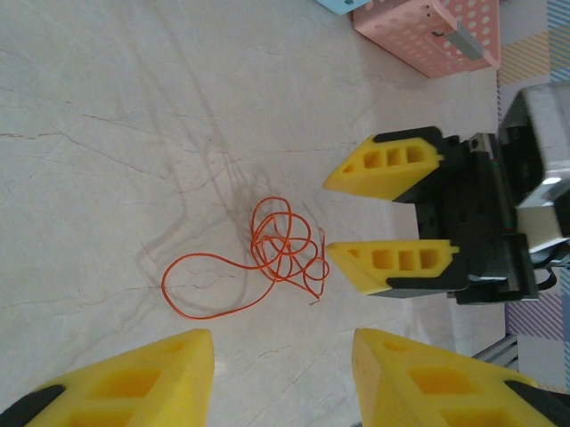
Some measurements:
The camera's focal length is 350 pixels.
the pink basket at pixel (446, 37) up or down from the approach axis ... up
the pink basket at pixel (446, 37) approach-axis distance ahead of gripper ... 33 cm
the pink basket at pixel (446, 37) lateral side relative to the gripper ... right
